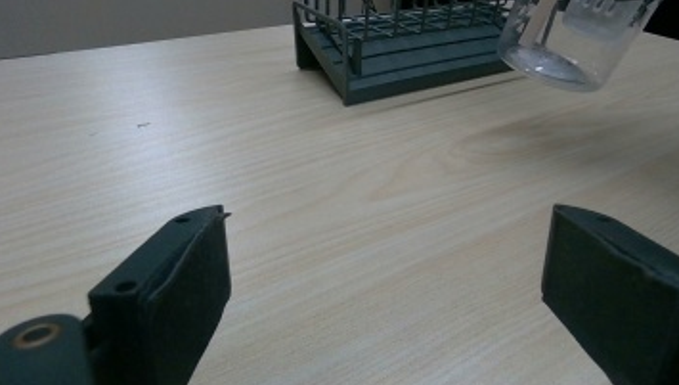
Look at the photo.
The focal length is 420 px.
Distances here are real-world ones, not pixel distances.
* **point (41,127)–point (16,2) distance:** 132.2 centimetres.
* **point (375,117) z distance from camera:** 31.5 centimetres.
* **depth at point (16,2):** 125.2 centimetres.
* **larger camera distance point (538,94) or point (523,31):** Point (538,94).
